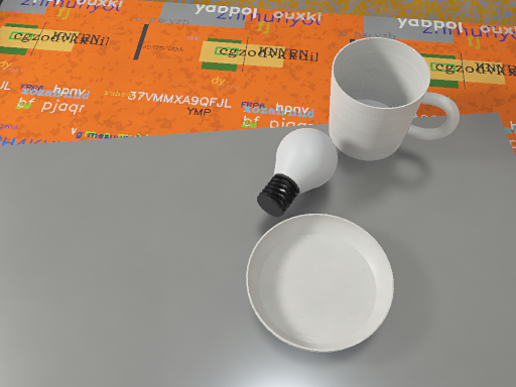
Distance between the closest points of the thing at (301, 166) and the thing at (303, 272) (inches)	0.2
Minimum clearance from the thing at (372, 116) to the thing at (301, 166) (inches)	0.6
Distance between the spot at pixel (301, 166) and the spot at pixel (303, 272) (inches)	3.3
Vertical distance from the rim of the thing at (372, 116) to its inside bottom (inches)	2.8
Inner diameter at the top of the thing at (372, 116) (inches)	3.0
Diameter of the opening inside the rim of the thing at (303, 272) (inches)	4.3
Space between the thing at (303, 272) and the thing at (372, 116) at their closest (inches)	2.9
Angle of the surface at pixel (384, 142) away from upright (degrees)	4
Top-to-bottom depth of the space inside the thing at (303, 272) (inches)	0.7
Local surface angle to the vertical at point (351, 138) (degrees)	4
